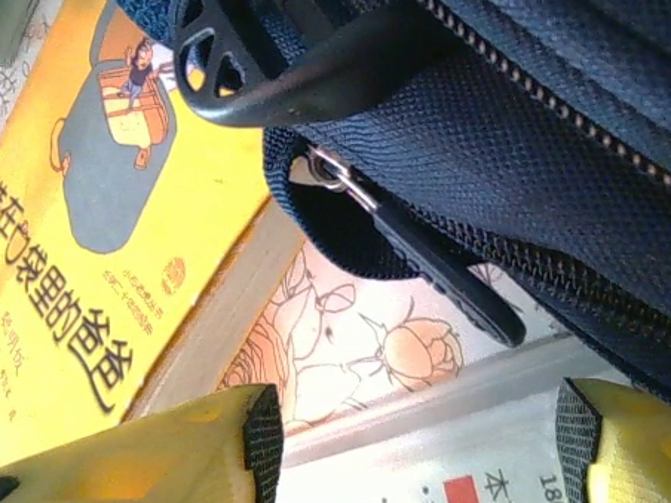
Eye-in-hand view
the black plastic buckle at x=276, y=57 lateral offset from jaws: left: 1.9cm
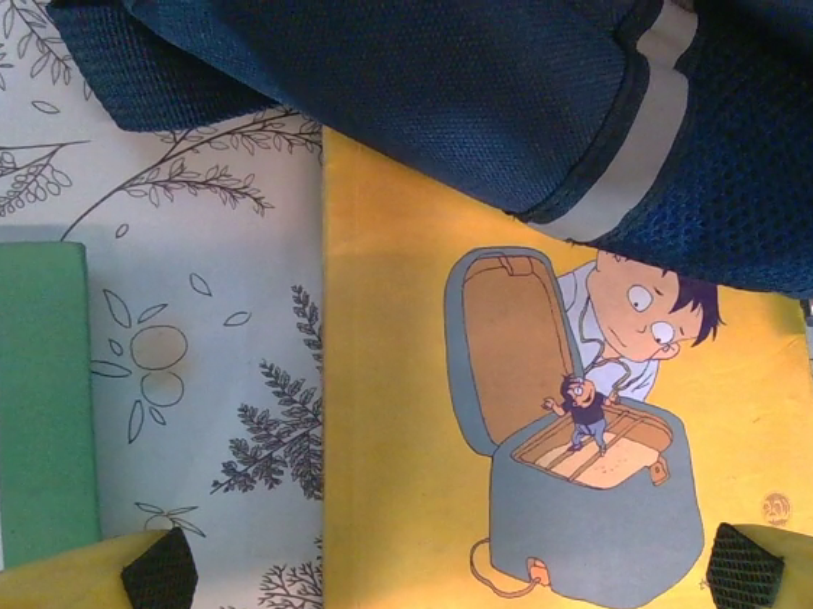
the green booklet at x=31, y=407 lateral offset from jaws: left: 8.7cm
